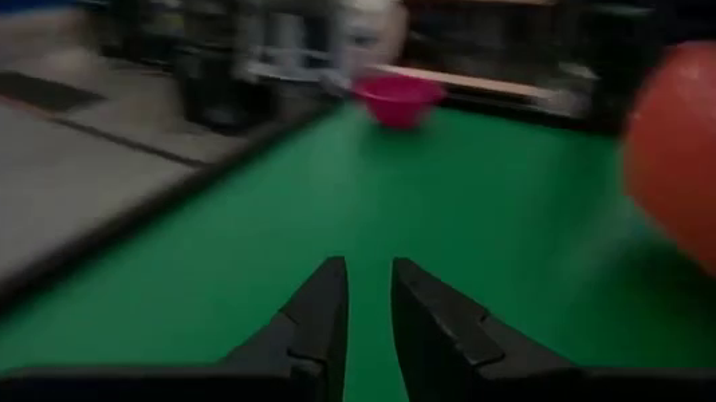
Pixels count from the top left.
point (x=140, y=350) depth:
28.9 cm.
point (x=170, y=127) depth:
262.0 cm.
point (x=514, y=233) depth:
41.3 cm.
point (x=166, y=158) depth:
228.1 cm.
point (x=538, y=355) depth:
6.1 cm.
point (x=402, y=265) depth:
10.0 cm.
